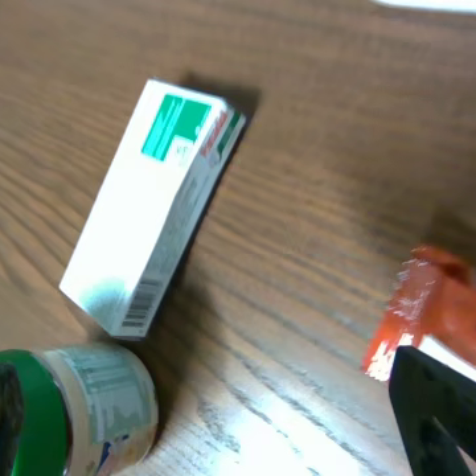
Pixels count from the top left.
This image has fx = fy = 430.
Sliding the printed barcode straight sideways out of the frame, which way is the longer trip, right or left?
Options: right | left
right
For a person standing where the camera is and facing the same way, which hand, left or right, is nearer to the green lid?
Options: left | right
left
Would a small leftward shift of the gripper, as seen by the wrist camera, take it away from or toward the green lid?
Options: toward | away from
toward
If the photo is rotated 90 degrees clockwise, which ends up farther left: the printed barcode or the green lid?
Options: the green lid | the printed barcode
the green lid
